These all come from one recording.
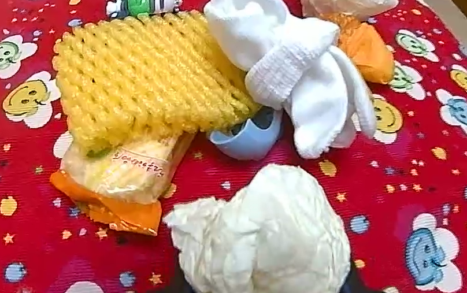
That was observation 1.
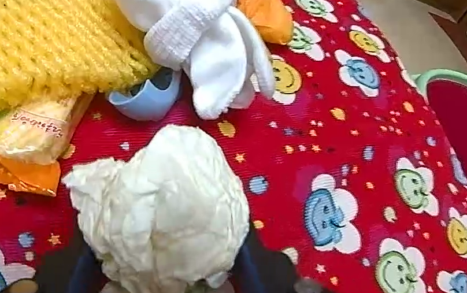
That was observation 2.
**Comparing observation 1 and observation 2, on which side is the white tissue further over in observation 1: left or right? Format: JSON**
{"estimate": "right"}

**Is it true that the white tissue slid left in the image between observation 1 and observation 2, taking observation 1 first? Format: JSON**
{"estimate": "yes"}

